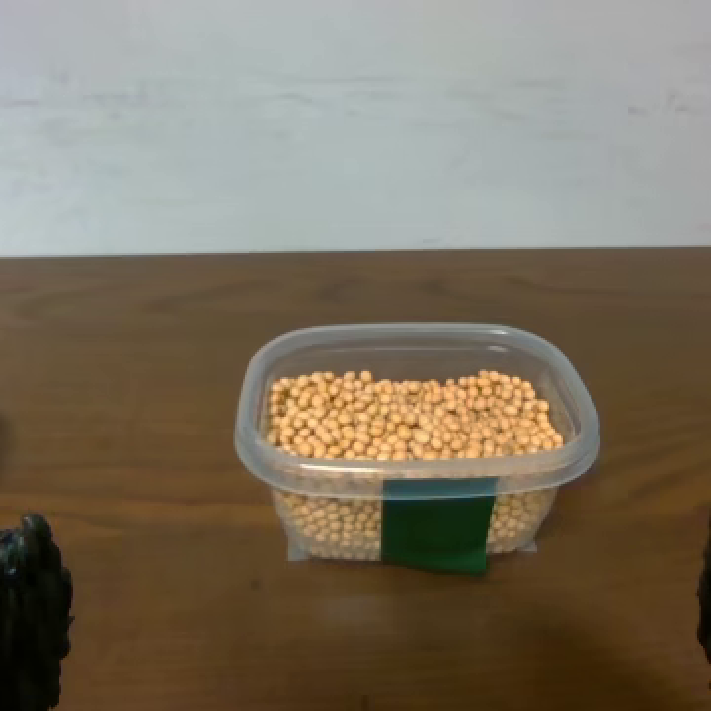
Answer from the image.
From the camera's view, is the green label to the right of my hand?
Yes
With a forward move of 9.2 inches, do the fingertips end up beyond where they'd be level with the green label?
Yes
